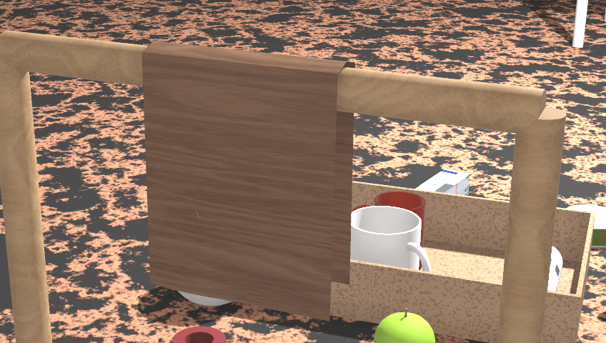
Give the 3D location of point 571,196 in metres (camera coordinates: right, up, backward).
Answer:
(0.426, -0.039, -1.578)

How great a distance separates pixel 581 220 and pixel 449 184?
0.250 m

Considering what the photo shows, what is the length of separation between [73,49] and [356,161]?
1.084 metres

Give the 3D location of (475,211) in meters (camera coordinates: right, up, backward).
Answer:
(0.237, -0.054, -1.366)

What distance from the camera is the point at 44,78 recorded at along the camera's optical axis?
222.2cm

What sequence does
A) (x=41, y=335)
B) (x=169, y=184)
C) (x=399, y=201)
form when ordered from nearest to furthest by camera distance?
1. (x=169, y=184)
2. (x=41, y=335)
3. (x=399, y=201)

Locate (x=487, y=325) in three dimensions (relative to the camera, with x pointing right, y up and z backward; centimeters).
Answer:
(21.1, -17.6, -113.3)

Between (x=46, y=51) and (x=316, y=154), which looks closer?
(x=316, y=154)

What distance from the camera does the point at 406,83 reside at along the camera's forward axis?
0.585 metres

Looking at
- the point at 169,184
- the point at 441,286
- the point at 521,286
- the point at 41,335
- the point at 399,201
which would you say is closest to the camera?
the point at 521,286

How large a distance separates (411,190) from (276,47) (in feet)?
3.996

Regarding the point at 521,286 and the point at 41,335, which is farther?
the point at 41,335

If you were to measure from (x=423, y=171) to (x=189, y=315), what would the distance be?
619mm

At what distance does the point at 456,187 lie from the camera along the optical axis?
152.6cm

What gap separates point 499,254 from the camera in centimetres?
135.9

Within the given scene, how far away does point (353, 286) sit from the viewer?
1.174m

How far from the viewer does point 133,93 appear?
211.5cm

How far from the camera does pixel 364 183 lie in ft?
4.624

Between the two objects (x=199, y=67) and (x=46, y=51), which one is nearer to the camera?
(x=199, y=67)

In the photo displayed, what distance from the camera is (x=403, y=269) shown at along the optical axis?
3.759ft

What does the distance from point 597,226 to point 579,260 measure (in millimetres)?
67

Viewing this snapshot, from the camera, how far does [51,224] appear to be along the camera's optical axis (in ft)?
4.753

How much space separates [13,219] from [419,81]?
0.328 meters
